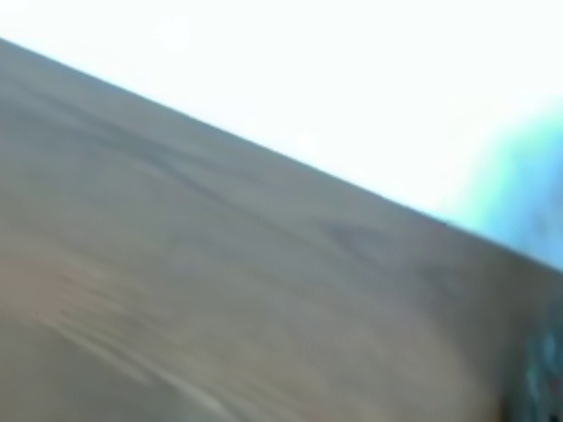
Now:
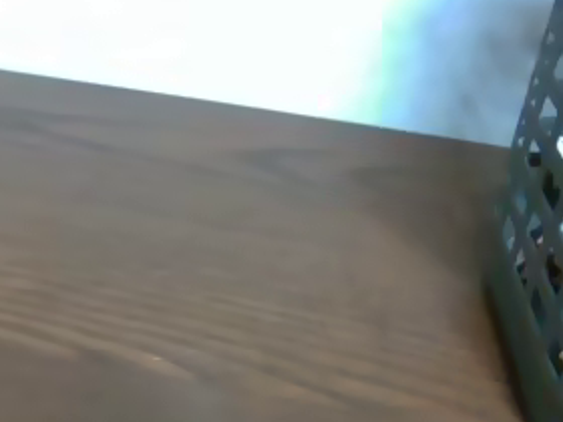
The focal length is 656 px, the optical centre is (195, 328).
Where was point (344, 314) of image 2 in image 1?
[376, 400]
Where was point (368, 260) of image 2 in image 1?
[410, 355]
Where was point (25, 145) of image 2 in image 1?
[141, 175]
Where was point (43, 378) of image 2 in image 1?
[121, 397]
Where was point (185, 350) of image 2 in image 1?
[238, 401]
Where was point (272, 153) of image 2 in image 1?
[352, 231]
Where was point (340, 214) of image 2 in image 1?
[397, 305]
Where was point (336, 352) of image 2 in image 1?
out of view
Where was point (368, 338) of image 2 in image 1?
out of view
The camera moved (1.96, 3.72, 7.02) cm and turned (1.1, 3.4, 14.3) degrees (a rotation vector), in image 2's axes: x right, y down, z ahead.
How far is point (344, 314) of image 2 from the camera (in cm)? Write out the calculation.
Match in image 1: (376, 400)
Lens distortion: small
With the camera's turn undone = (376, 400) rotated by (-1.1, -3.4, -14.3) degrees = (349, 370)
Shift in y = 370 - 314 = 56 px
Pixels from centre = 370 - 328 = 42 px
Depth = (focal length * move down - pixels from centre * move ahead) / shift = (656 * 3.72 - 42 * 7.02) / 56 = (2440.32 - 294.84) / 56 = 2145.48 / 56 = 38.3 cm
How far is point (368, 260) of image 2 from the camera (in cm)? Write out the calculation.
Match in image 1: (410, 355)
Lens distortion: small
With the camera's turn undone = (410, 355) rotated by (-1.1, -3.4, -14.3) degrees = (370, 319)
Shift in y = 319 - 260 = 59 px
Pixels from centre = 319 - 328 = -9 px
Depth = (focal length * move down - pixels from centre * move ahead) / shift = (656 * 3.72 - (-9) * 7.02) / 59 = (2440.32 - (-63.18)) / 59 = 2503.5 / 59 = 42.4 cm
